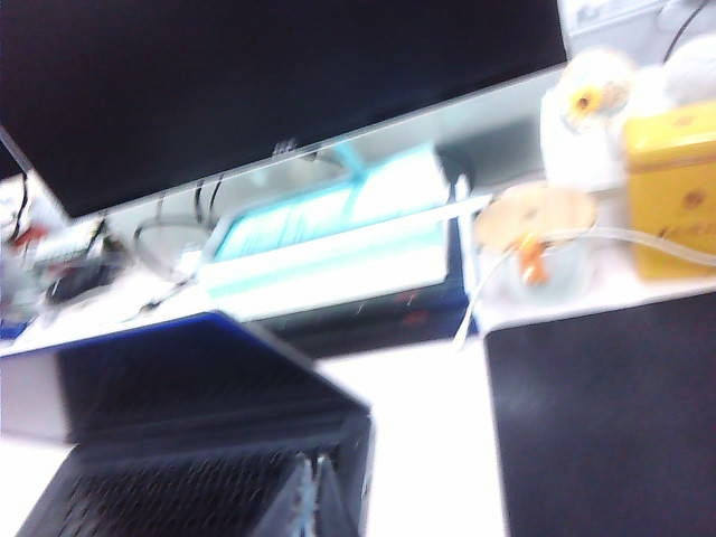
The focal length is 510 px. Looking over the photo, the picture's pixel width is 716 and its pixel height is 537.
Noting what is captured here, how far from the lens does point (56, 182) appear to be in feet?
1.73

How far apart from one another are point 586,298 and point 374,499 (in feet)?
0.82

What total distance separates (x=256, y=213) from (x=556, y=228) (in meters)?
0.35

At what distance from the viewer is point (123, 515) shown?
0.41 m

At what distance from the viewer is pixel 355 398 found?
38.9 centimetres

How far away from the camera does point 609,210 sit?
47.4cm

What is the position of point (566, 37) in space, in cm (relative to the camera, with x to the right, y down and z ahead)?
(16.4, -18.6, 41.4)

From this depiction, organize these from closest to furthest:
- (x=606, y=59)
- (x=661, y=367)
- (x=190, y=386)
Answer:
1. (x=190, y=386)
2. (x=661, y=367)
3. (x=606, y=59)

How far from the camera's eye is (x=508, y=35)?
16.18 inches

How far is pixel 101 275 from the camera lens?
811 millimetres

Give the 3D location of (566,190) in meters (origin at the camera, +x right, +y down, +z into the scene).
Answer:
(0.181, -0.068, 0.457)

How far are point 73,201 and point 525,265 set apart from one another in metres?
0.46

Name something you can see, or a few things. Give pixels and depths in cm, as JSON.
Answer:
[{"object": "yellow box", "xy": [670, 190], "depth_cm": 39.3}, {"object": "lid", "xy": [190, 380], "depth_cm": 32.8}]

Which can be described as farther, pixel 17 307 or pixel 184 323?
pixel 17 307

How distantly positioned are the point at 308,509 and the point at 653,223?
417 mm

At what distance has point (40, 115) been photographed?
48.1 cm

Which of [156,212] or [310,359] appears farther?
[156,212]

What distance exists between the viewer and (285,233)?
1.789 ft
